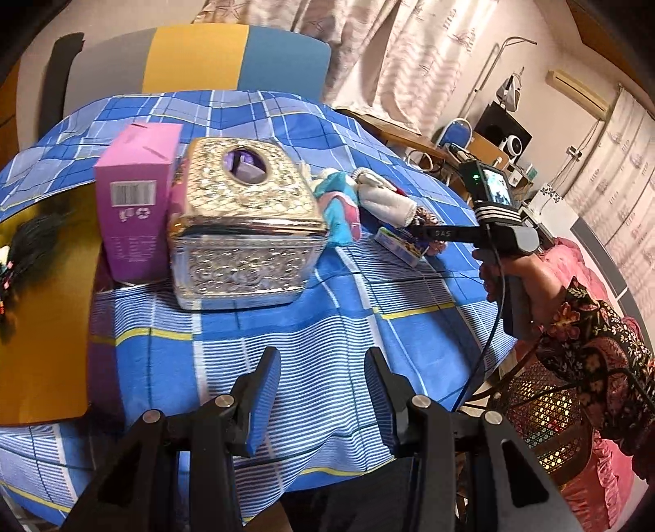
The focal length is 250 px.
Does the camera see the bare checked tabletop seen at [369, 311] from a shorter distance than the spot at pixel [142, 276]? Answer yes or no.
no
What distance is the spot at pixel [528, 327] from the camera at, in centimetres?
21.9 centimetres
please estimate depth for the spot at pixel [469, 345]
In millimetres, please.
291 millimetres
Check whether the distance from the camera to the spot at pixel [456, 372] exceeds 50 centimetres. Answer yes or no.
no
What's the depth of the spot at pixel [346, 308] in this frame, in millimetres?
248 millimetres
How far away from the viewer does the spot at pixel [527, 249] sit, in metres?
0.198 metres
